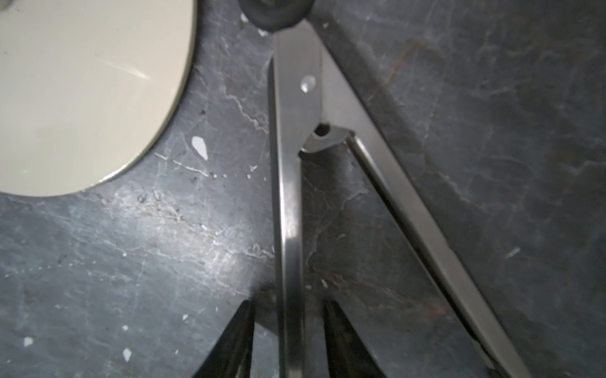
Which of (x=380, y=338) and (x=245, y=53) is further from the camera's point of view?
(x=380, y=338)

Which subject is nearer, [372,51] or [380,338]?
[372,51]

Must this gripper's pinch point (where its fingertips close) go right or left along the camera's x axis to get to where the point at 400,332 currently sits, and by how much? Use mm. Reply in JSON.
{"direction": "right", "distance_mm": 48}

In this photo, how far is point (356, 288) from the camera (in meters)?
0.092

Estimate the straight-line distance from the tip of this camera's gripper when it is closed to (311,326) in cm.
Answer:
1.1

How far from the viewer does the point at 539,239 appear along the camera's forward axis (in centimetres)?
8.4

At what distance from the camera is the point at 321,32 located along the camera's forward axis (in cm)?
7.3

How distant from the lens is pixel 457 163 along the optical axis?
8.0 centimetres

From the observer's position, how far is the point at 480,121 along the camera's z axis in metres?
0.077

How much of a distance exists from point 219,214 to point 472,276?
109mm

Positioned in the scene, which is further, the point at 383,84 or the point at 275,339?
the point at 275,339

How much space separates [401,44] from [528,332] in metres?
0.126

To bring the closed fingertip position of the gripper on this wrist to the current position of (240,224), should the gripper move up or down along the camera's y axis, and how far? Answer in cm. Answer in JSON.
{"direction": "up", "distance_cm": 3.7}

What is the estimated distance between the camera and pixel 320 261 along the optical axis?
0.090m

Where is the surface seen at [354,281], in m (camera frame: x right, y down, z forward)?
(0.027, 0.037, 0.091)

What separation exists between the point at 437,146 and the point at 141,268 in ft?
0.429

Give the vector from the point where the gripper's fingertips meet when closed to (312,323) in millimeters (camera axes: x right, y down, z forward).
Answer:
(9, 7, 1)

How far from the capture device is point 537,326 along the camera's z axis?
0.303ft

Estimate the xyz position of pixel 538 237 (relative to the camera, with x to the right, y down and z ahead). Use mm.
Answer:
(98, 18, 84)

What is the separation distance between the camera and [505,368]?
9.3cm

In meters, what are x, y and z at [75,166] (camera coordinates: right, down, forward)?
(-0.082, -0.008, 0.080)

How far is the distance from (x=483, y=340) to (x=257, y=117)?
129 millimetres

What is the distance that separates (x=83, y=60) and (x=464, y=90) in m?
0.133

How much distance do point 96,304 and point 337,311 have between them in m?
0.110

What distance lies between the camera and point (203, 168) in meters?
0.084
